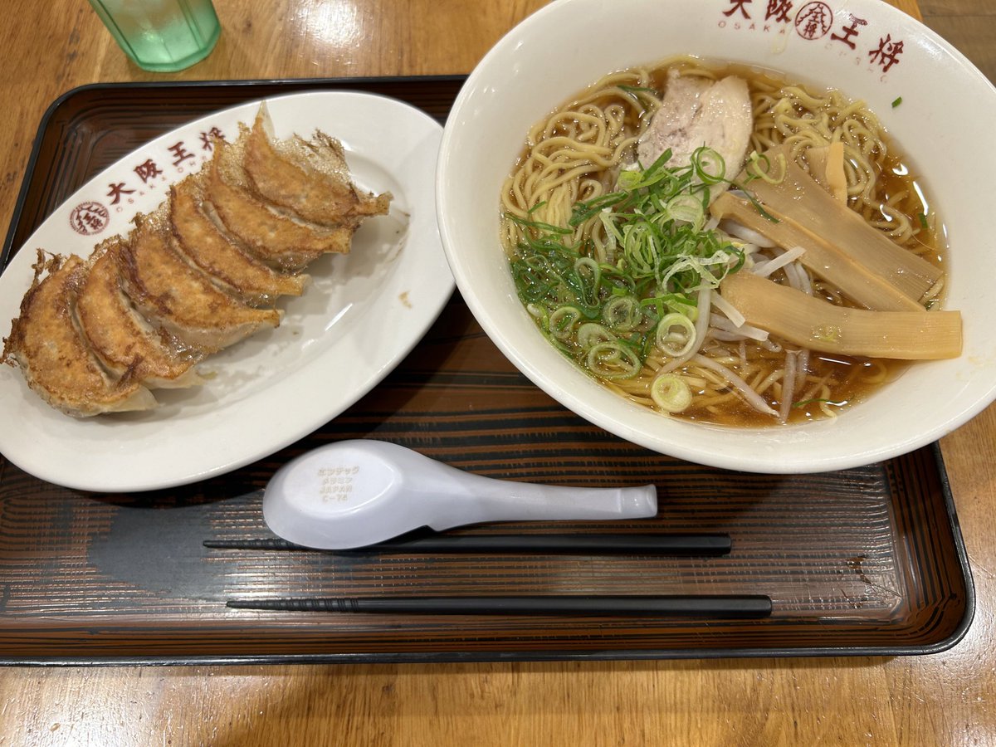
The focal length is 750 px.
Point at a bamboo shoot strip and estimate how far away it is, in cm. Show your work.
Pixel: (842, 322)
Edge pixels: (720, 292), (959, 345)
Apparent span = sqrt((959 - 720)^2 + (345 - 292)^2) = 245 px
True span ≈ 9.9 cm
Depth = focal length * true span / apparent span = 750 * 9.9 / 245 = 30.3 cm
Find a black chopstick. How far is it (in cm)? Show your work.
Pixel: (533, 607)
Edge pixels: (226, 602), (768, 607)
Apparent span = sqrt((768 - 226)^2 + (607 - 602)^2) = 542 px
True span ≈ 21.8 cm
Depth = focal length * true span / apparent span = 750 * 21.8 / 542 = 30.2 cm
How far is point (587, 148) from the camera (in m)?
0.343
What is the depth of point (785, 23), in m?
0.329
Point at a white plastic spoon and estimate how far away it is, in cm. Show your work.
Pixel: (415, 496)
Edge pixels: (263, 493), (654, 502)
Apparent span = sqrt((654 - 263)^2 + (502 - 493)^2) = 391 px
True span ≈ 16.3 cm
Depth = focal length * true span / apparent span = 750 * 16.3 / 391 = 31.3 cm
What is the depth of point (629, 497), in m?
0.313
